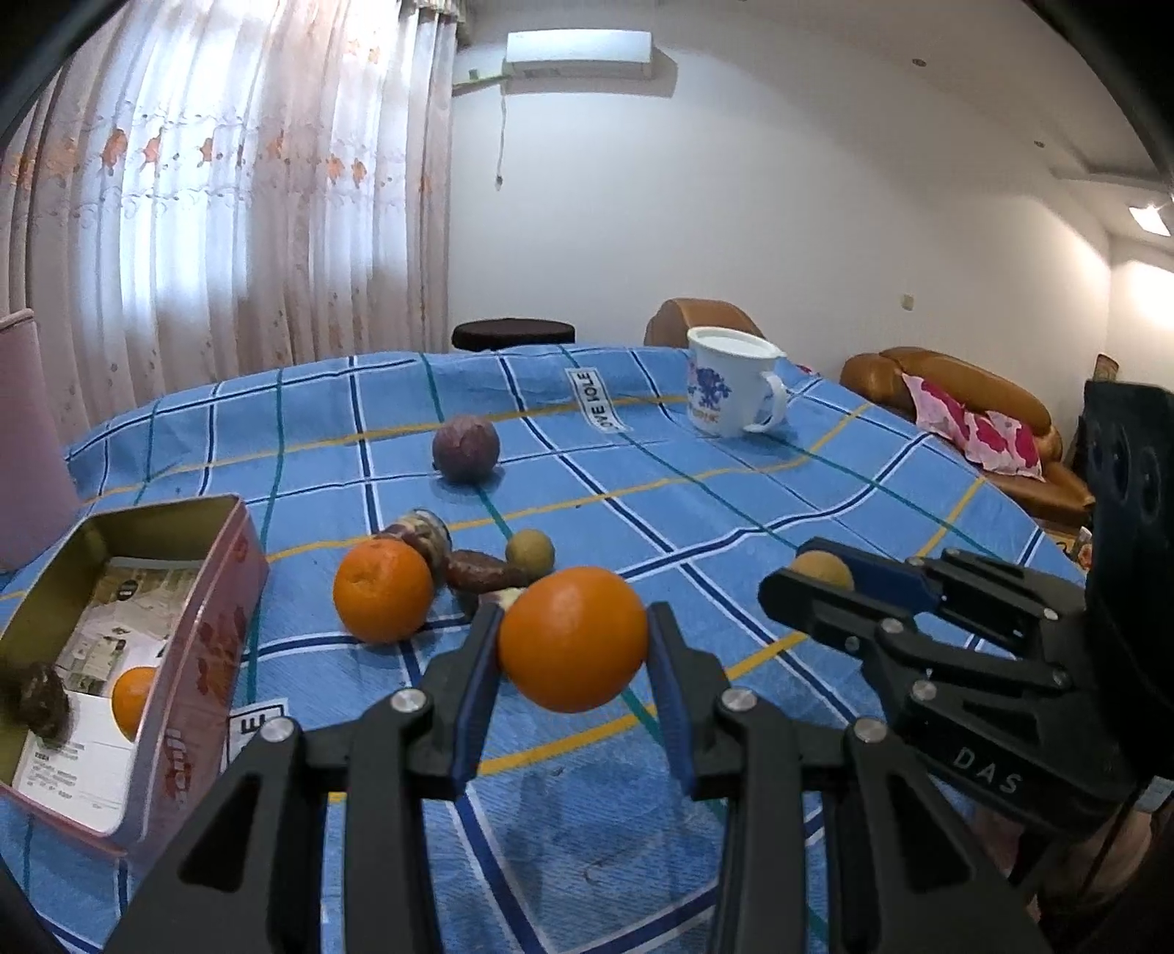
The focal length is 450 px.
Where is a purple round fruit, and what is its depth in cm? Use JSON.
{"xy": [467, 445], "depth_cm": 29.9}
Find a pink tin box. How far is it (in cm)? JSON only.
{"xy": [210, 630], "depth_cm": 13.8}
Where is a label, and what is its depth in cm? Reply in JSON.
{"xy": [588, 389], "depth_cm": 45.2}
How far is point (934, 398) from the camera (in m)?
1.724
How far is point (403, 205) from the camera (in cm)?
165.6
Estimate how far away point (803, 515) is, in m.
0.304
